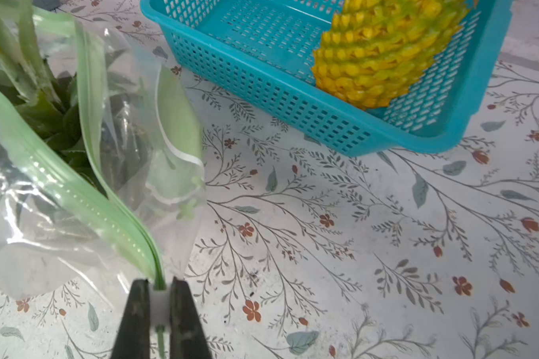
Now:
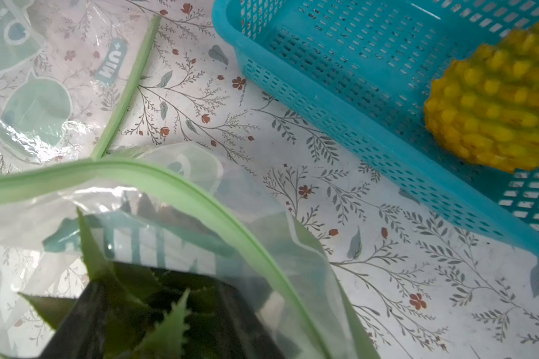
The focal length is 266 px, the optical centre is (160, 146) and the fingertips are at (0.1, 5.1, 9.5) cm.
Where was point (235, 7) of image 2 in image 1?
out of view
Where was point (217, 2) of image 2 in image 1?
out of view
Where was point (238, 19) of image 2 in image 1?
[165, 12]
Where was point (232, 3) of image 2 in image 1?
out of view
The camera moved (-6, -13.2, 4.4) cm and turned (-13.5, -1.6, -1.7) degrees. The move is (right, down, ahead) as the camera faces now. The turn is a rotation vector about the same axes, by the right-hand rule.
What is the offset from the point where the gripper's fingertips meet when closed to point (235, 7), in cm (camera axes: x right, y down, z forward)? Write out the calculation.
Match in image 1: out of view, so can't triangulate
Depth by eye ≈ 26.3 cm
Right of the camera ≈ 7.5 cm
Down from the camera ≈ -12.8 cm
Offset = (right, down, depth) - fingertips = (7.5, -12.8, 26.3) - (0.1, 5.1, 9.5) = (7.4, -17.9, 16.8) cm
If I closed now, would that point be between the fingertips? no
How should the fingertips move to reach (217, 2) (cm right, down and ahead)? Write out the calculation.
Match in image 1: out of view, so can't triangulate
Depth by eye ≈ 25.2 cm
Right of the camera ≈ 5.4 cm
Down from the camera ≈ -12.7 cm
Offset = (right, down, depth) - fingertips = (5.4, -12.7, 25.2) - (0.1, 5.1, 9.5) = (5.3, -17.8, 15.7) cm
If I closed now, would that point be between the fingertips? no
